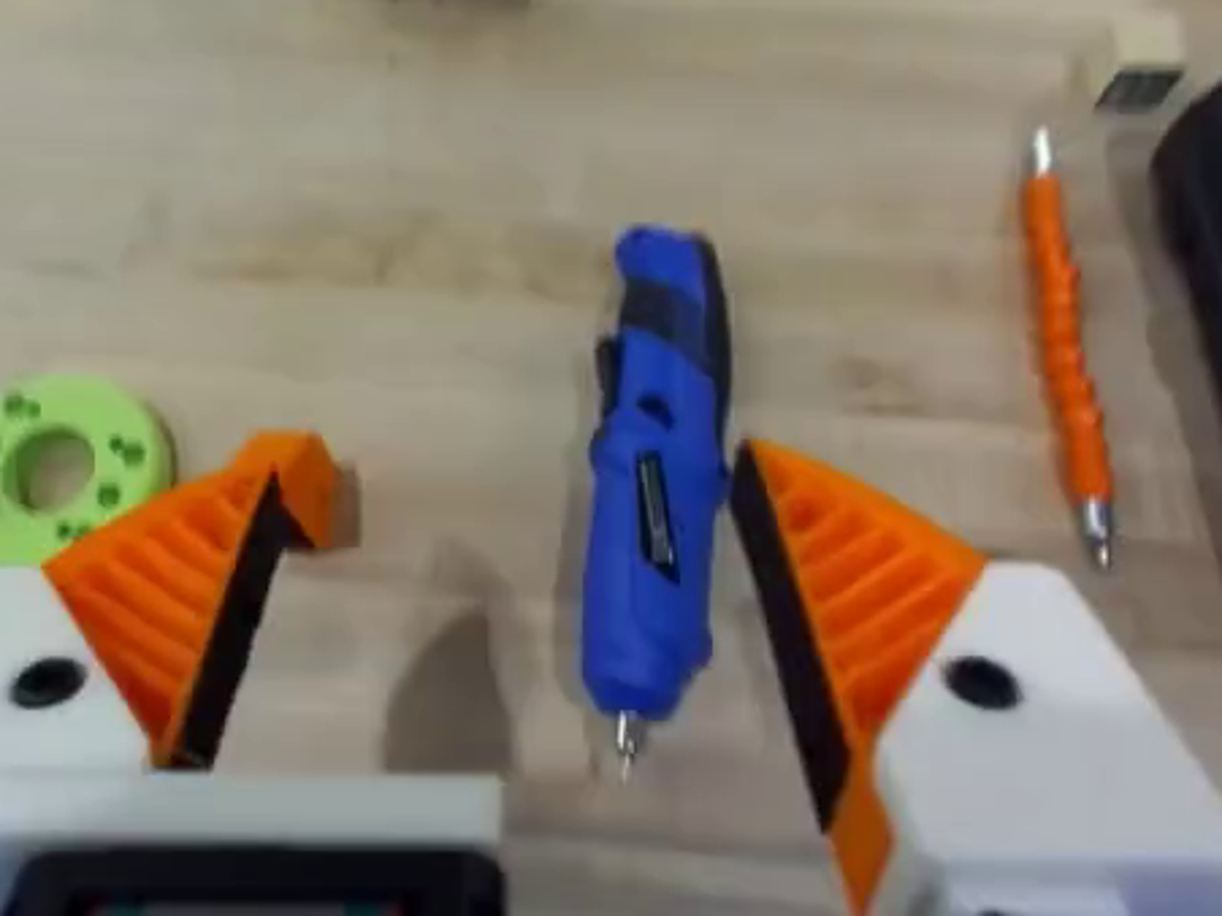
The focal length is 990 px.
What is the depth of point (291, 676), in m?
0.39
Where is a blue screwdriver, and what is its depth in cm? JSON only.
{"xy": [665, 359], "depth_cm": 39.6}
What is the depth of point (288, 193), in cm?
47.7
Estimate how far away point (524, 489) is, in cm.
41.5
